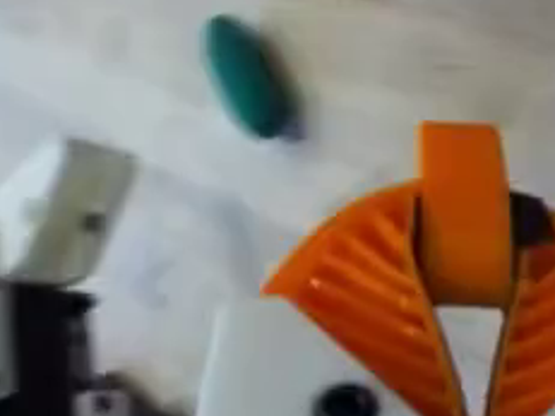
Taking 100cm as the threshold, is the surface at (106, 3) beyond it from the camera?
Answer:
No
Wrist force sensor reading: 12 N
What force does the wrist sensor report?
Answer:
12 N
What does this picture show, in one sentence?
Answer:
It shows a blurry view past an orange ribbed gripper toward a pale surface with an elongated green object on it.
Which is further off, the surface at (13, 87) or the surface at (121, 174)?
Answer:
surface at (13, 87)
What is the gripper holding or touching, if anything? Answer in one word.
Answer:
Nothing
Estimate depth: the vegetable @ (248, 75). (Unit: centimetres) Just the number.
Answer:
50.7
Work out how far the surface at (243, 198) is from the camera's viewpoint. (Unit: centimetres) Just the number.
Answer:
54.7
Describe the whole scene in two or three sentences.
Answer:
A blurry close-up shows a pale surface with a rounded, elongated green object lying on it near the top. Orange ribbed gripper parts and a white mount fill the lower right. At the left edge there is an off-white piece with dark parts below it.
